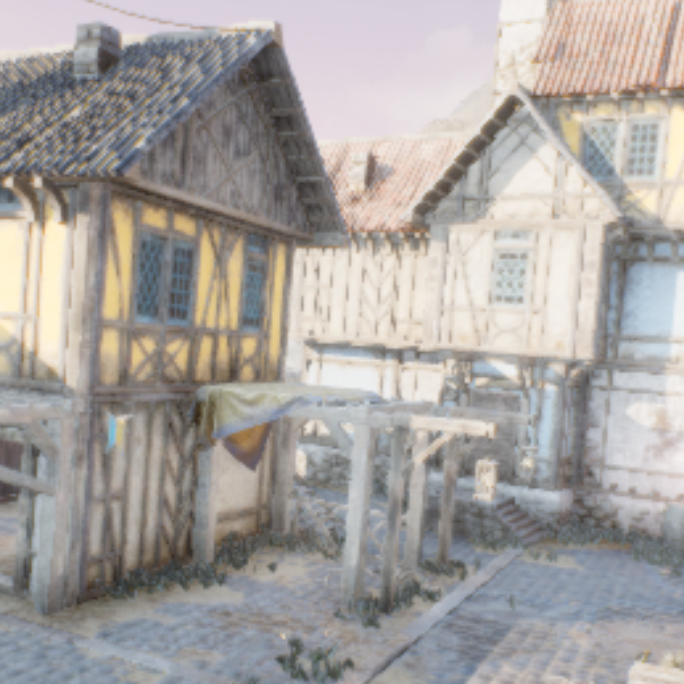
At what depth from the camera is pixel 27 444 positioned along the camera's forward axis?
11.7 m

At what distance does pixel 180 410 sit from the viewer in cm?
1357

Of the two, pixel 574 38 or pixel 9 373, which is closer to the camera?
pixel 9 373

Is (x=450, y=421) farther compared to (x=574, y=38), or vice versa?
(x=574, y=38)

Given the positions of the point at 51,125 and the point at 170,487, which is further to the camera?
the point at 170,487

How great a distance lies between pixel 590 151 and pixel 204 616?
13.5 metres

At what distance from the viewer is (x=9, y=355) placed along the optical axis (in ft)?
39.2

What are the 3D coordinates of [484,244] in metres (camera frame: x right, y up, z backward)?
(3.30, 2.25, -20.02)

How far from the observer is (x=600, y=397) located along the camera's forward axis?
19.7m

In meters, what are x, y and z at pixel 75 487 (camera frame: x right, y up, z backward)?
(-3.69, -2.01, -11.45)

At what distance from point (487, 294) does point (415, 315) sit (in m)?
2.67

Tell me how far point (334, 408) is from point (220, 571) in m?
3.51

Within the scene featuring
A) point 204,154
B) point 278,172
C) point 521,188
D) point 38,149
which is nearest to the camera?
point 38,149

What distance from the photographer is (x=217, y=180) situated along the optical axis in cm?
1366

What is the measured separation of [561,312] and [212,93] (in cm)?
953

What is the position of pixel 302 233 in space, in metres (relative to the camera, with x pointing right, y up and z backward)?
(-0.79, 2.05, -16.30)

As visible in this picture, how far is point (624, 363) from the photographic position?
19458 millimetres

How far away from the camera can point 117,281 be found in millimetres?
11964

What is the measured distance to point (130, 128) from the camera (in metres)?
11.5

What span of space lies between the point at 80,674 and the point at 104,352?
4396mm

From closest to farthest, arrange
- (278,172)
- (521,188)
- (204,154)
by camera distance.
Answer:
(204,154) < (278,172) < (521,188)

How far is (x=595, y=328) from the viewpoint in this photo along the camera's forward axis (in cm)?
1890

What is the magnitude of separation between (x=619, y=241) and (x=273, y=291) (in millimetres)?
8337
